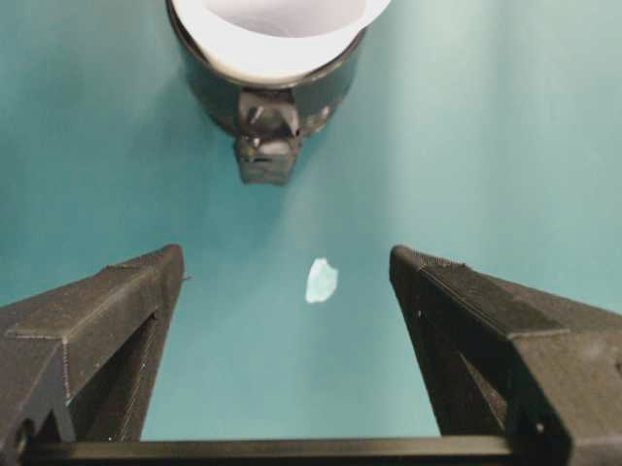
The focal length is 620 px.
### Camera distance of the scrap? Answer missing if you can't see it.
approx. 0.259 m

